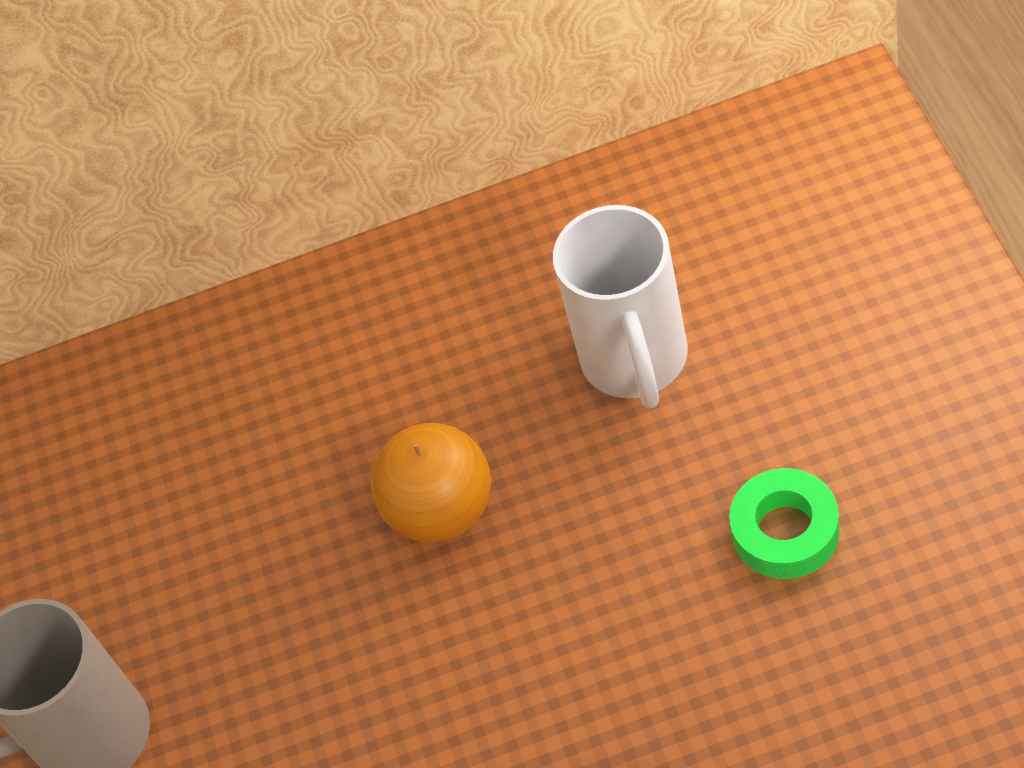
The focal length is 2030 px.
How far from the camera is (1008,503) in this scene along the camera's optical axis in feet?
3.742

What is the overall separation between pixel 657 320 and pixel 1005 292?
218mm

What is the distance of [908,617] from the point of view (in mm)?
1114

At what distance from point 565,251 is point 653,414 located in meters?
0.116

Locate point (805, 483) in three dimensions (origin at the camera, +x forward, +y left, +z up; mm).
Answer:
(1148, -166, -56)

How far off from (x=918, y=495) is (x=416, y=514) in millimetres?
285

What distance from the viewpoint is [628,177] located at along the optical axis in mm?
1315

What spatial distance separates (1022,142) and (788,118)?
0.981 m

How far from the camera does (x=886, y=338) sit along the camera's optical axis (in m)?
1.214

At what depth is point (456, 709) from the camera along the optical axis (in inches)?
44.54

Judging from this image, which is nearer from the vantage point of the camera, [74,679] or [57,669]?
[74,679]

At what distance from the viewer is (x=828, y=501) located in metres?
1.140

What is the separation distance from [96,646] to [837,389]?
0.451 m

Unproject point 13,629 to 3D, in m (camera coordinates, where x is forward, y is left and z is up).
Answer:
(1.110, 0.272, -0.134)

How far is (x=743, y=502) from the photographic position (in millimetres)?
1149

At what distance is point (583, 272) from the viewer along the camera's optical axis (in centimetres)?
120.7

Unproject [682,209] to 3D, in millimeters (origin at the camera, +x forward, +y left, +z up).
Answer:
(1293, -109, 111)

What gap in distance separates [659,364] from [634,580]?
0.133 m

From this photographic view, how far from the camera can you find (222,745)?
3.755 feet
